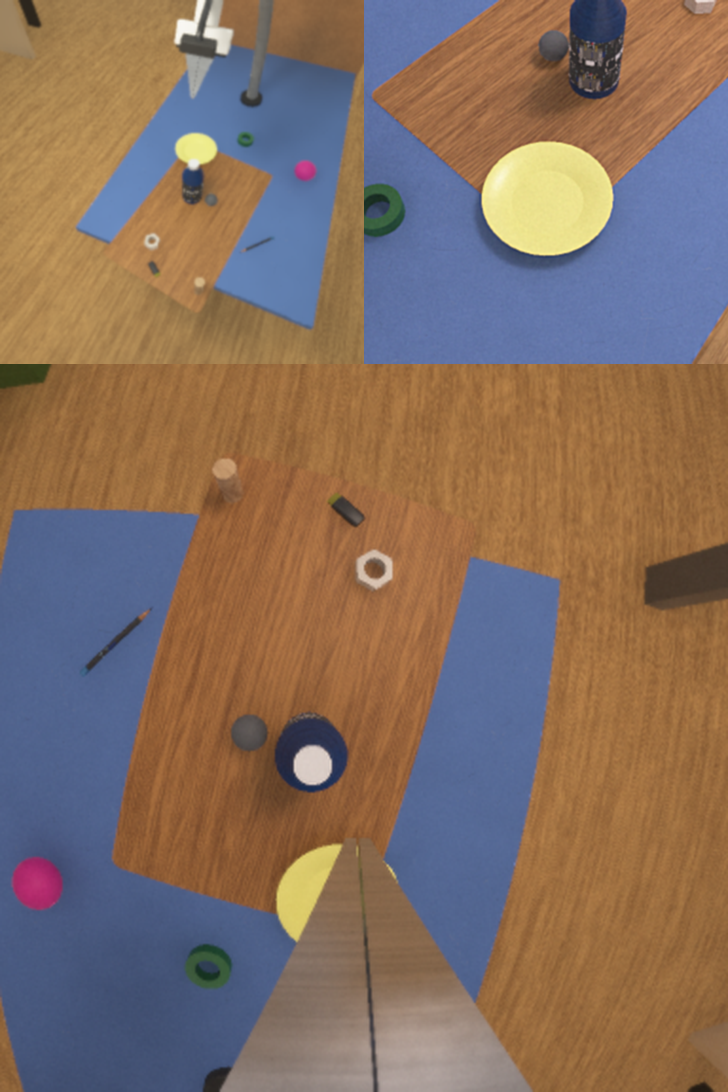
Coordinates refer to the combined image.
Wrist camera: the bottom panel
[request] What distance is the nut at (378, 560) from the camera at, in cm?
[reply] 51.8
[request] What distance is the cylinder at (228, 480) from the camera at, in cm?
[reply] 44.1
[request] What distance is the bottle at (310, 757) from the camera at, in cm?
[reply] 37.3
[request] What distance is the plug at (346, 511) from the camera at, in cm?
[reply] 51.1
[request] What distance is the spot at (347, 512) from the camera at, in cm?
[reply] 51.2
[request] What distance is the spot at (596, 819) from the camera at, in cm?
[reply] 150.3
